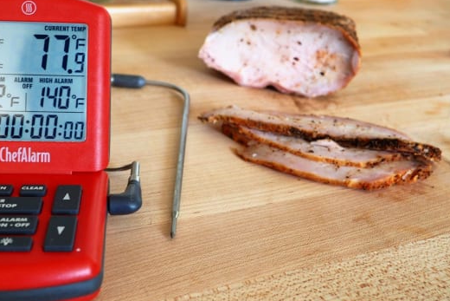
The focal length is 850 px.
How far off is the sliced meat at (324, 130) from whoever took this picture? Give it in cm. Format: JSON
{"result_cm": 43.1}
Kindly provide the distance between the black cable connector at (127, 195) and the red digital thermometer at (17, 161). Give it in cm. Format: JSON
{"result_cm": 5.0}
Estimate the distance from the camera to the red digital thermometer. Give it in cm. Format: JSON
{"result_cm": 36.5}
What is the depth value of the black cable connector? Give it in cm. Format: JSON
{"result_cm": 36.1}
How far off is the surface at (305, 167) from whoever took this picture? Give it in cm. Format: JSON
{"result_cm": 41.0}
